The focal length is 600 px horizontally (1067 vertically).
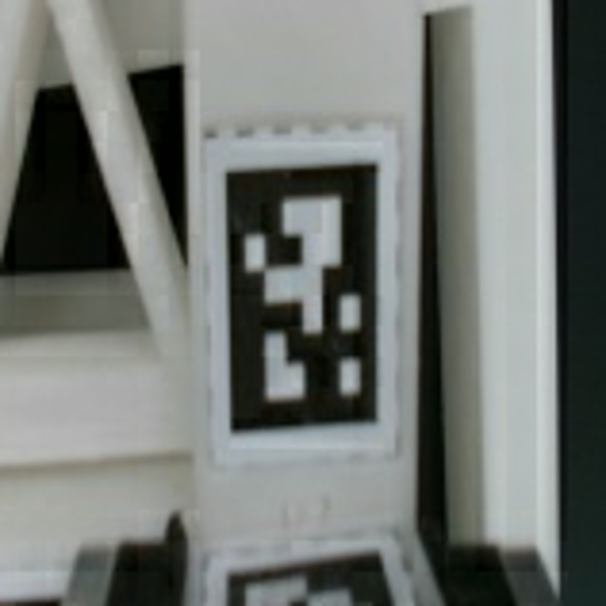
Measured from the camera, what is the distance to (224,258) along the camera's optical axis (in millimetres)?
78

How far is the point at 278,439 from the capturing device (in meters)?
0.081

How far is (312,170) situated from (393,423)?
0.022 meters

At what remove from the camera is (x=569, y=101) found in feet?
0.597

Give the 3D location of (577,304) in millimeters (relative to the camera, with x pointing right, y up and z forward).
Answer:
(83, 0, 190)

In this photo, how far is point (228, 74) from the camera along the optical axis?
0.075m

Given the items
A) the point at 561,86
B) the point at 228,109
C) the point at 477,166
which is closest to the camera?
the point at 228,109

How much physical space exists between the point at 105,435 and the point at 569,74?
15.0cm

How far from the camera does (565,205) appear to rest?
0.185 metres

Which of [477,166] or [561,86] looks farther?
[561,86]

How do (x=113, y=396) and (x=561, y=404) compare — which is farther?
(x=561, y=404)

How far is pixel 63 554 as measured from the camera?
8.1 cm

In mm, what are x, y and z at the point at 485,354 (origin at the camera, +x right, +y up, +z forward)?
(47, -7, 161)

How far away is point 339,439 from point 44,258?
3.88 inches

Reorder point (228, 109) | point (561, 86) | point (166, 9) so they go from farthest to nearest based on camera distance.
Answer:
point (561, 86) > point (166, 9) > point (228, 109)

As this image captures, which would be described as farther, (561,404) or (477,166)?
(561,404)

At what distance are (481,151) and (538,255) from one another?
2.2 centimetres

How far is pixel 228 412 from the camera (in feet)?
0.263

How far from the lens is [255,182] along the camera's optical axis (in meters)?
0.077

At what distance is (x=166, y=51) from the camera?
0.131 m

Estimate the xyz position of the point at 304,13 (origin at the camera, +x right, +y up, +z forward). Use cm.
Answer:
(0.0, 2.0, 7.5)
